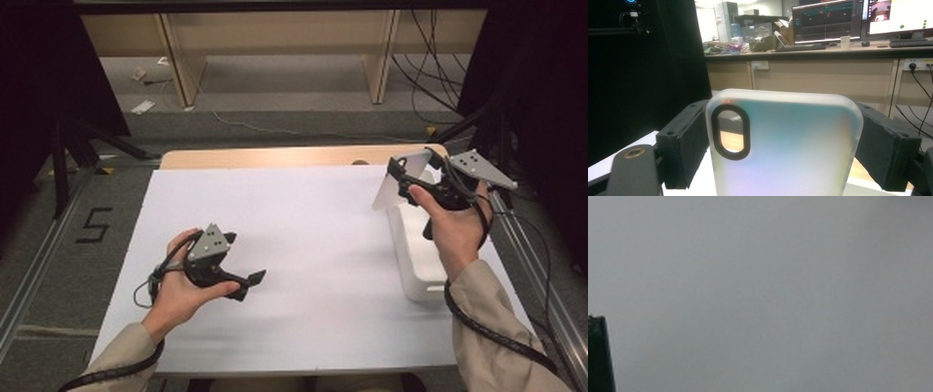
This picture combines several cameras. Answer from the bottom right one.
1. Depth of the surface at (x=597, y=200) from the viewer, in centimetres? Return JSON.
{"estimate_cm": 34.1}
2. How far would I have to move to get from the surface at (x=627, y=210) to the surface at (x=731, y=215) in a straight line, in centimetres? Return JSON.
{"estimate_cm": 9.2}
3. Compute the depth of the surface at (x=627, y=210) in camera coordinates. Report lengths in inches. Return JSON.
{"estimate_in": 12.9}
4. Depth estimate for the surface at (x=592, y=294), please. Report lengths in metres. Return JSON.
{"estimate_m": 0.261}
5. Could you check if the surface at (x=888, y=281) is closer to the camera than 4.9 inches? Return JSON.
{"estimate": false}
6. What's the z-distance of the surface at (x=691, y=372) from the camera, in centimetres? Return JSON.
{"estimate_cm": 21.6}
